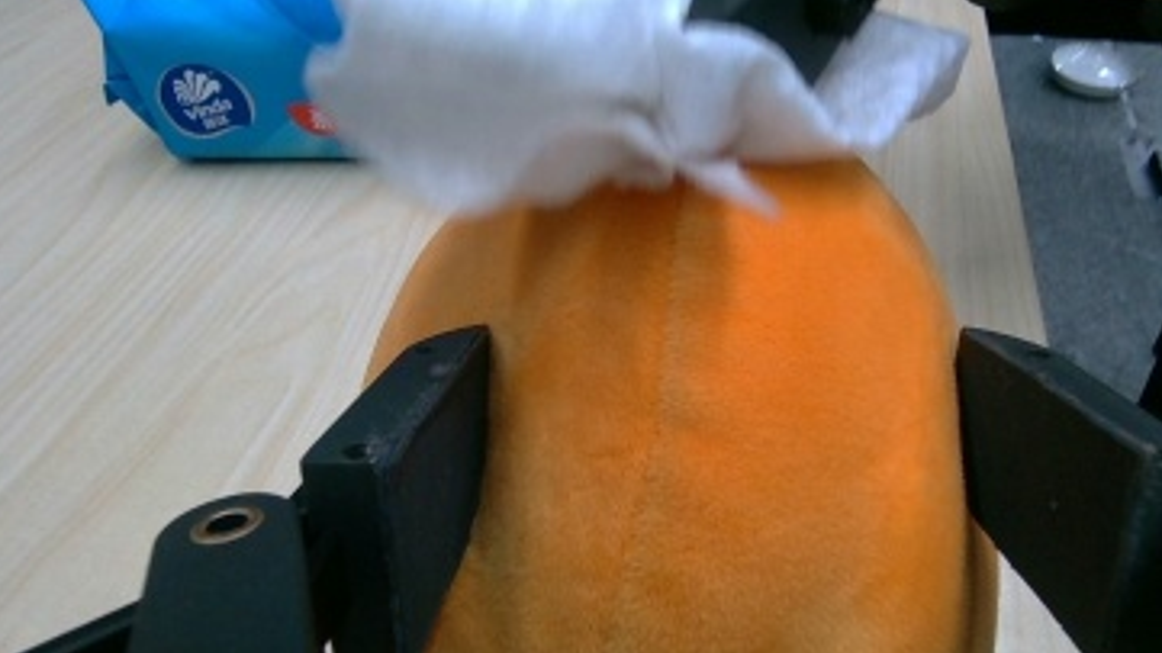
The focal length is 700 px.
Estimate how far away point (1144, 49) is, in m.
1.485
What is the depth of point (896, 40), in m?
0.096
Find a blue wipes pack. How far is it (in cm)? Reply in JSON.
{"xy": [210, 8], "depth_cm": 24.3}
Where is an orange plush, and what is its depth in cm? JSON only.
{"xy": [729, 558], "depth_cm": 7.0}
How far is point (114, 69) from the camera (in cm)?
25.8
